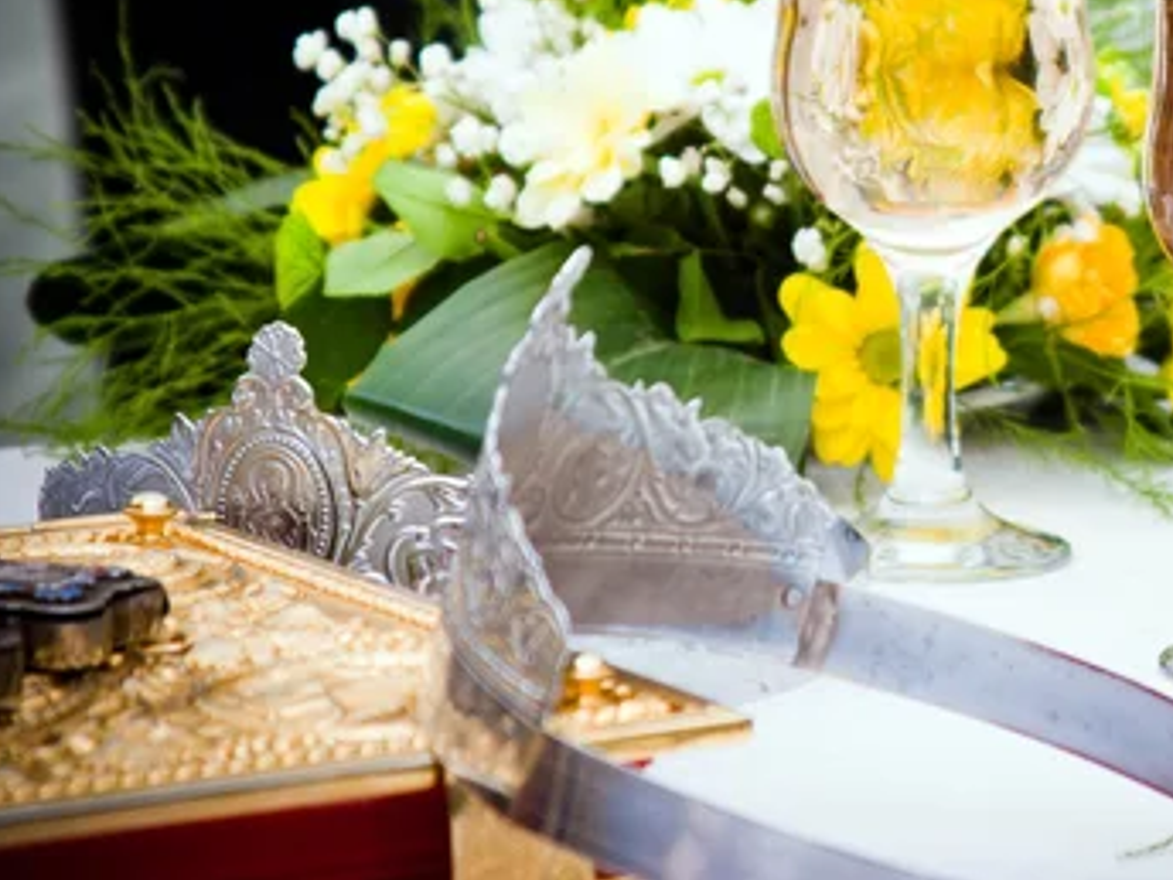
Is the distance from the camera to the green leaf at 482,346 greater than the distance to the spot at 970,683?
yes
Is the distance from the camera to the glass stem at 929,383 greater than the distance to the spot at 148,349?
no
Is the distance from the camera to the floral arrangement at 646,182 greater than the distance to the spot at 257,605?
yes
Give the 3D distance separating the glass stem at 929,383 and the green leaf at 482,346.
12.9 cm or so.
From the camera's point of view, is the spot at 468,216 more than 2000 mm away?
no
